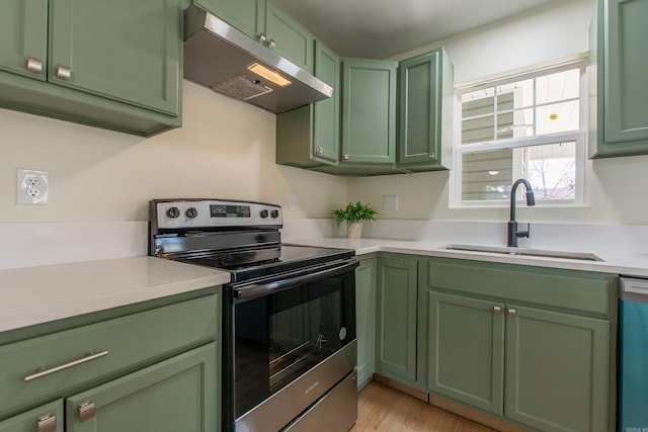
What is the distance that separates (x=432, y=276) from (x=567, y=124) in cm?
135

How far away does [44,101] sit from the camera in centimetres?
99

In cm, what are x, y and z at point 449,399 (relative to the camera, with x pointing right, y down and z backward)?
(69, 102, -163)

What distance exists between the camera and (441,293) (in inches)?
64.1

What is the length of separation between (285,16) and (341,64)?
0.58 meters

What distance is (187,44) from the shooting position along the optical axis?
3.97 feet

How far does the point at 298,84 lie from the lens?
1533 mm

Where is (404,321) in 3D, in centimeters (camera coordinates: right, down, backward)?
(48, 63, -177)

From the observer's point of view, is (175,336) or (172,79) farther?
(172,79)

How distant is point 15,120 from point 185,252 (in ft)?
2.47

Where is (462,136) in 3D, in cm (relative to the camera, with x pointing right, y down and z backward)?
(107, -62, -228)

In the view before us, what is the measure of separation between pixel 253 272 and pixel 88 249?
28.4 inches

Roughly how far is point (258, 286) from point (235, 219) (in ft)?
2.20

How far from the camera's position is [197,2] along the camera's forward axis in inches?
47.2

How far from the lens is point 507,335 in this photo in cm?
144

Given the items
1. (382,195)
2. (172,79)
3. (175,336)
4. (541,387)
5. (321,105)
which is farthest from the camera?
(382,195)

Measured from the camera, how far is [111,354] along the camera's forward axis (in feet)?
2.34

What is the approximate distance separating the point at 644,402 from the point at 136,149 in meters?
2.34

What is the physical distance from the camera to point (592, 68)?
1669mm

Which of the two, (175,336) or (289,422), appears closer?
(175,336)

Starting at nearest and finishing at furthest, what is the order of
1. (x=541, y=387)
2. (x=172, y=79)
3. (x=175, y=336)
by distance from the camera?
(x=175, y=336)
(x=172, y=79)
(x=541, y=387)

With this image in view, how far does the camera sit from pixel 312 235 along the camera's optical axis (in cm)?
229

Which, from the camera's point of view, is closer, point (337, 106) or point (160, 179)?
point (160, 179)
